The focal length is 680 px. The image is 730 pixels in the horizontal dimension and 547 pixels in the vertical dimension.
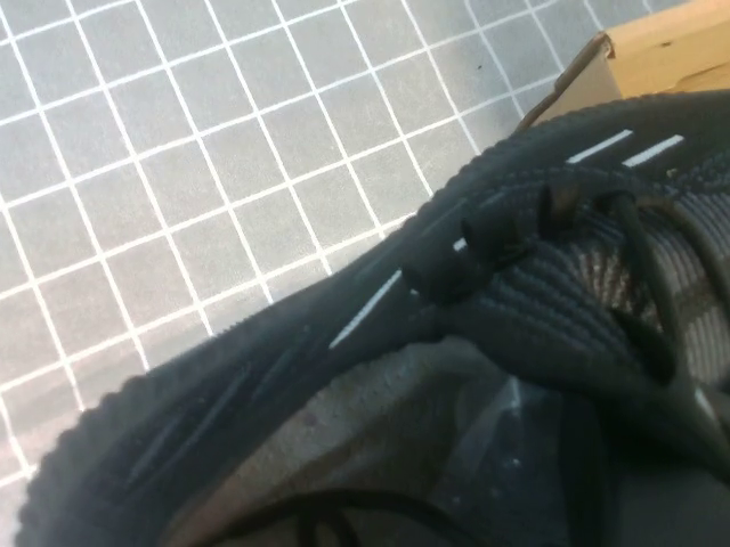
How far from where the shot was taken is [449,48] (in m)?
0.45

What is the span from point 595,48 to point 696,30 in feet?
0.20

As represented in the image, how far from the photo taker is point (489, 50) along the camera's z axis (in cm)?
44.8

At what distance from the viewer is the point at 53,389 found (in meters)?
0.38

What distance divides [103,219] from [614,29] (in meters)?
0.29

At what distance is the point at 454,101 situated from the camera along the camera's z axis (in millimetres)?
439

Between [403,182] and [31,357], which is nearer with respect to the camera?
[31,357]

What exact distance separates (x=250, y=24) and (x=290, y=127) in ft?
0.23

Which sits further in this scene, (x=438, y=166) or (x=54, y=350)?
(x=438, y=166)

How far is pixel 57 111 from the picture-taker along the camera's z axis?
0.41 meters

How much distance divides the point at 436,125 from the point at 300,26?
0.11 m

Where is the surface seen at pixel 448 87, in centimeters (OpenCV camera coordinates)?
(6.0, -12.5, 44.1)

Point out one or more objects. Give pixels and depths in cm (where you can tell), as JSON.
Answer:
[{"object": "box", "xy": [673, 58], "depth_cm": 37.3}, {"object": "shoe", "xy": [548, 296]}]

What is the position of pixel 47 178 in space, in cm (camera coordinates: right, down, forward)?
(-17.9, -6.0, 40.2)

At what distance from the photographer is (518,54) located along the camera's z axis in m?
0.45

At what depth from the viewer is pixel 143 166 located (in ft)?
1.34

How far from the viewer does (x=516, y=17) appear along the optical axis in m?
0.46
